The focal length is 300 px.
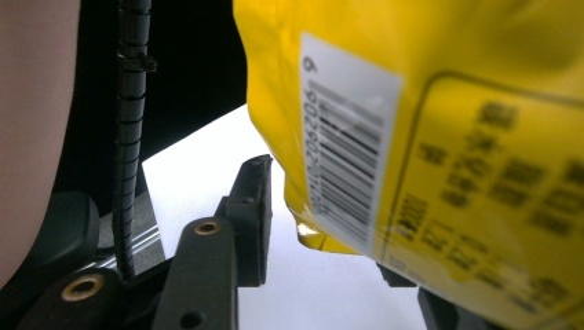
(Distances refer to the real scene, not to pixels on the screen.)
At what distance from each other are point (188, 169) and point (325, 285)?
20.0cm

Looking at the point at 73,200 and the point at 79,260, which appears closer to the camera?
the point at 79,260

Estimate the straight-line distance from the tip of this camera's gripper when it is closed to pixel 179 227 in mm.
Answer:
198

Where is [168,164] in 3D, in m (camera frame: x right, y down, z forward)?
(-0.140, 0.000, 0.342)

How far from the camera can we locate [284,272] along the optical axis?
214 millimetres

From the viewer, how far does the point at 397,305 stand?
0.179 metres

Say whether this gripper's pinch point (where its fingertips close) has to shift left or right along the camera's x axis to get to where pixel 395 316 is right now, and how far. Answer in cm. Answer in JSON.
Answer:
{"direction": "right", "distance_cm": 5.3}

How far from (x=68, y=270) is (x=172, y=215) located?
91 mm

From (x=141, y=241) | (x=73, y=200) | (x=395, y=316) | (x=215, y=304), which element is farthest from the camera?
(x=141, y=241)

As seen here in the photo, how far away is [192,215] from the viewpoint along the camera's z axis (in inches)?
10.88

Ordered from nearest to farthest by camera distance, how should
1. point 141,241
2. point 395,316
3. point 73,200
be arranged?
point 395,316 → point 73,200 → point 141,241

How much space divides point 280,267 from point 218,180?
0.120m

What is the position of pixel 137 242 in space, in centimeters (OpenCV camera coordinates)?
(-60.6, 30.7, 116.9)

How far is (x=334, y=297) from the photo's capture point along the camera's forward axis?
19.2cm

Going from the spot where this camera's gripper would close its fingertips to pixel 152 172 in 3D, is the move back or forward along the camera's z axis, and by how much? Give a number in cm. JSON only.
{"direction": "forward", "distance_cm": 22.6}

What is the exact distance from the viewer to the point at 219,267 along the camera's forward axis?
6.1cm

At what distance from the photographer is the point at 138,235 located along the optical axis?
1.193 metres

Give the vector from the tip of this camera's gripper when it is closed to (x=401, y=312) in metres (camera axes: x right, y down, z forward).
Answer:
(0.056, 0.081, 0.063)

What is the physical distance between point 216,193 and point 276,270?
4.14 inches

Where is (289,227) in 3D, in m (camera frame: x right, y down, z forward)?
(-0.001, 0.050, 0.239)

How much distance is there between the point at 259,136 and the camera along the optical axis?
1.088 ft

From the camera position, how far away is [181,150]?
354 mm

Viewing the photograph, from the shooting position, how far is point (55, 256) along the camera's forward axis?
202 millimetres

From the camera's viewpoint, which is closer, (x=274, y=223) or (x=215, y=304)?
(x=215, y=304)

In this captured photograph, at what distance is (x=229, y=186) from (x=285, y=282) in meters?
0.116

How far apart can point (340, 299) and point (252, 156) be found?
0.171 meters
